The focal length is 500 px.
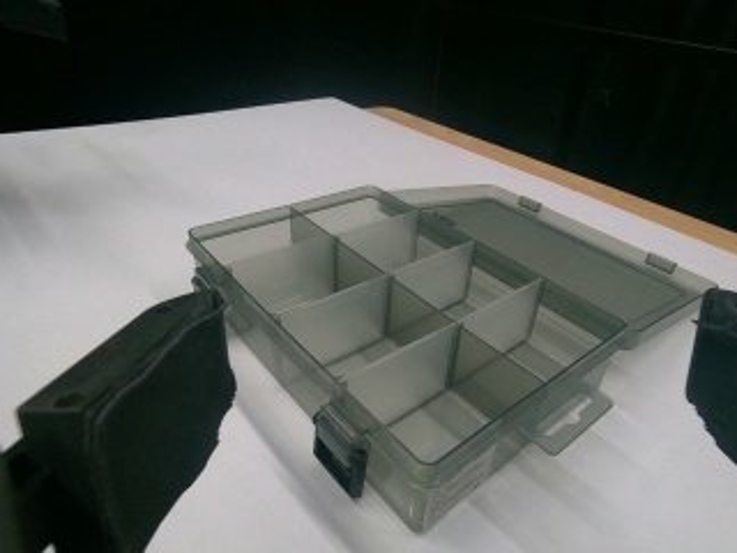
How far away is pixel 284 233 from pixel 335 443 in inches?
6.53

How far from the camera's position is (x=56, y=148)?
492mm

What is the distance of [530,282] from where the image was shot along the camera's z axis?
9.72 inches

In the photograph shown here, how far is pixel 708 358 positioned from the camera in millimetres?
75

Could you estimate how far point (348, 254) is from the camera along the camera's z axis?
0.906ft

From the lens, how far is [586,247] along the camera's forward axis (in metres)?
0.363

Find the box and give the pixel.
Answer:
(408,335)

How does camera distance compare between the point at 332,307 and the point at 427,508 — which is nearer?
the point at 427,508

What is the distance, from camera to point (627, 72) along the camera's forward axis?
4.975ft

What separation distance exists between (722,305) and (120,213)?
1.307 feet

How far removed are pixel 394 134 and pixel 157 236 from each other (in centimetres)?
32.8

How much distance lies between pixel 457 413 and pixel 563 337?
75mm

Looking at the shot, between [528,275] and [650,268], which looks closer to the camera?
[528,275]

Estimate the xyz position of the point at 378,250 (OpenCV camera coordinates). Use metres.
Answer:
(0.007, -0.016, 0.310)

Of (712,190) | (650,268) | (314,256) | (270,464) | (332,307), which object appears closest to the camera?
(270,464)

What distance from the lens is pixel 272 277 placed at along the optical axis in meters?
0.270

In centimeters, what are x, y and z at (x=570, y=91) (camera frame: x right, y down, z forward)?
(58.4, -53.8, 140.1)

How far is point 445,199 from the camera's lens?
0.399 m
